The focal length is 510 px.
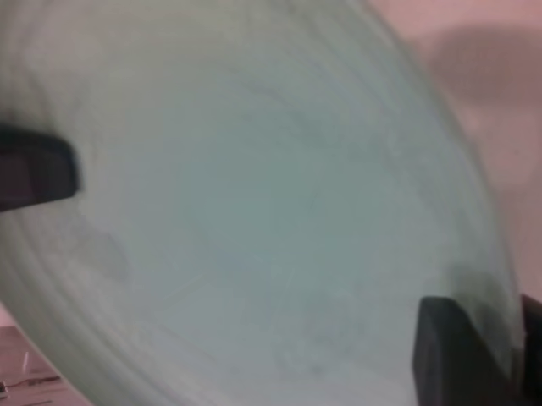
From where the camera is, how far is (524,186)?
19.4 centimetres

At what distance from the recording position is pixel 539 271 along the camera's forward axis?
18.8cm

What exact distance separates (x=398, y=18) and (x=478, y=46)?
0.045 meters

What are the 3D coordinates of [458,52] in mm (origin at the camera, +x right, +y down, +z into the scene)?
(80, -65, 216)

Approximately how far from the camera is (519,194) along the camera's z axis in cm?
19.5

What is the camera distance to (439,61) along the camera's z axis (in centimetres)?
22.2

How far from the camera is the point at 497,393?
8.5cm

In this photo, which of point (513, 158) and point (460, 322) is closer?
point (460, 322)

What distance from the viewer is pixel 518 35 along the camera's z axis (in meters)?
0.197

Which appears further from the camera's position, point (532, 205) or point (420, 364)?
point (532, 205)

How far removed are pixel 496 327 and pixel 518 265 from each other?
0.266 ft

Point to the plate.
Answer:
(255, 212)

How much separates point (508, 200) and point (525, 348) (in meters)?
0.099

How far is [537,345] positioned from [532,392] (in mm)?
10

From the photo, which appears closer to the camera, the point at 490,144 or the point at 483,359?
the point at 483,359

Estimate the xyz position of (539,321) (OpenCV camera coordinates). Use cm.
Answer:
(5.8, 2.4, 11.0)

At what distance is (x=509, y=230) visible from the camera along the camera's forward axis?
197mm

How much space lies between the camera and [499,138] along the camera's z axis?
0.202 meters
